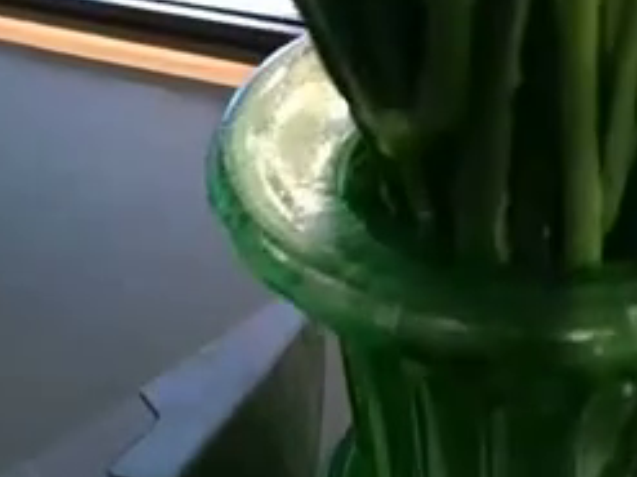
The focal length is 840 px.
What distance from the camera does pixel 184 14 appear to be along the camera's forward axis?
1.234 feet

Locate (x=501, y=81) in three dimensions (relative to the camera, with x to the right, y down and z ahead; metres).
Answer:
(0.014, -0.012, 0.062)

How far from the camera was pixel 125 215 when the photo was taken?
0.904 feet

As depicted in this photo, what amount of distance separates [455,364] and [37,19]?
373 mm

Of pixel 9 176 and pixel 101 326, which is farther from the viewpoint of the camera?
pixel 9 176

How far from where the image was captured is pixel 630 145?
0.067 metres

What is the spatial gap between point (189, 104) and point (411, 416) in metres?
0.261

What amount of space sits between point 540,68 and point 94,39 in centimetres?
33.8

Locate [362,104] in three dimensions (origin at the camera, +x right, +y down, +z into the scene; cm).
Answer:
(0.4, -1.1, 6.8)

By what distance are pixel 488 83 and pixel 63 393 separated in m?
0.183

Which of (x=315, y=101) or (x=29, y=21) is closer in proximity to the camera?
(x=315, y=101)

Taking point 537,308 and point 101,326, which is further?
point 101,326

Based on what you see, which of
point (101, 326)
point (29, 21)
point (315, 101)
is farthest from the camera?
point (29, 21)

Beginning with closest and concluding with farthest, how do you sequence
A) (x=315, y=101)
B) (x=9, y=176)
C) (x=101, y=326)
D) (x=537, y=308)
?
(x=537, y=308) < (x=315, y=101) < (x=101, y=326) < (x=9, y=176)

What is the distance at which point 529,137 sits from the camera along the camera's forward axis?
0.215 feet

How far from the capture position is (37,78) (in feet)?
1.145

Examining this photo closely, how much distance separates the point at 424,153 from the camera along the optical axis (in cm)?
6.8

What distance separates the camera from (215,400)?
0.255ft

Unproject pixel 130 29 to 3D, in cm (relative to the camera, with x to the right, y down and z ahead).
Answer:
(-8.0, -9.2, 38.2)

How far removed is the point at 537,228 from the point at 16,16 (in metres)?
0.382

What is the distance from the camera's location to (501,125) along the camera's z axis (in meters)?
0.064

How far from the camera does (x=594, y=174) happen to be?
66 mm

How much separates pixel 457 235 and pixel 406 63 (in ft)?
0.052
